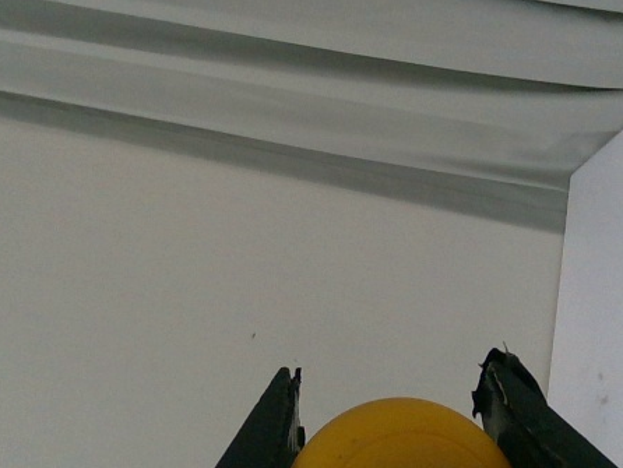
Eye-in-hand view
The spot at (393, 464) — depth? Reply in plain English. Measured from the camera, the spot at (393, 464) is 7.5 centimeters away.
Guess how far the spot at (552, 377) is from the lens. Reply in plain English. The distance from the camera to the spot at (552, 377) comes out to 75.3 centimeters.
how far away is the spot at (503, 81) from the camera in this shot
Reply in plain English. From the look of it, the spot at (503, 81) is 61.0 centimeters from the camera.
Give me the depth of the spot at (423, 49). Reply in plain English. The depth at the spot at (423, 49) is 55.7 centimeters.
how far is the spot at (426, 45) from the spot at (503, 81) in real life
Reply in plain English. The spot at (503, 81) and the spot at (426, 45) sit about 11.6 centimeters from each other.
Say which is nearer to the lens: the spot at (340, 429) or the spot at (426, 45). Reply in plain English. Between the spot at (426, 45) and the spot at (340, 429), the nearer to the camera turns out to be the spot at (340, 429).
